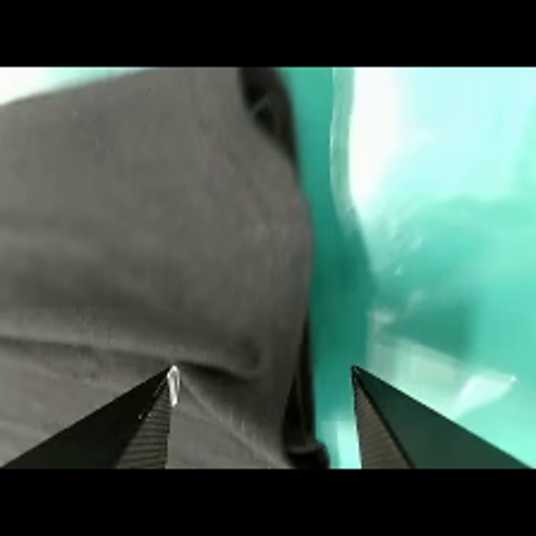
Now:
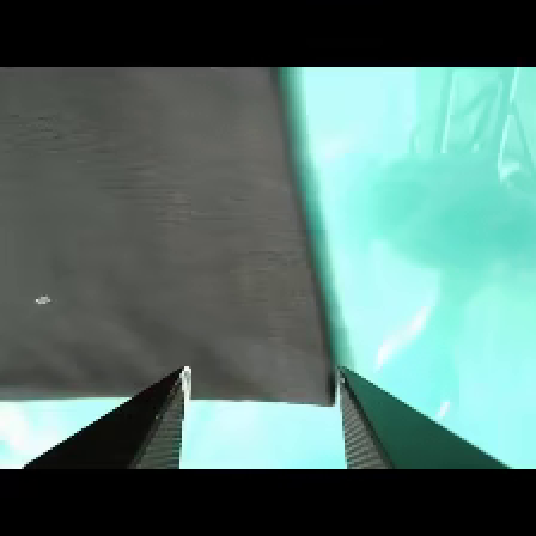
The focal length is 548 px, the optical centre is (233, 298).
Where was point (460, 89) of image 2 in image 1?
out of view
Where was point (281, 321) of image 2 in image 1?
out of view
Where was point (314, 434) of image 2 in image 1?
out of view
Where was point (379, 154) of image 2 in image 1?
out of view
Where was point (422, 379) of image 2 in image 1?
out of view
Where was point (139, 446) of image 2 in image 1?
on the gripper
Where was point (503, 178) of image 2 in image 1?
out of view
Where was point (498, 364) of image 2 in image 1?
out of view
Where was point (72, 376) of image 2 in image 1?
out of view
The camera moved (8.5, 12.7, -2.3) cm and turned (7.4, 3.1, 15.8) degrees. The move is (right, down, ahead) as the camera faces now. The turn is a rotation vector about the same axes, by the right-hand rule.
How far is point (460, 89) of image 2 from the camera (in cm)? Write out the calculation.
Match in image 1: out of view, so can't triangulate
Depth by eye ≈ 17.6 cm
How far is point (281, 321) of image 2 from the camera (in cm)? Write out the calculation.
Match in image 1: out of view, so can't triangulate
Depth by eye ≈ 23.1 cm
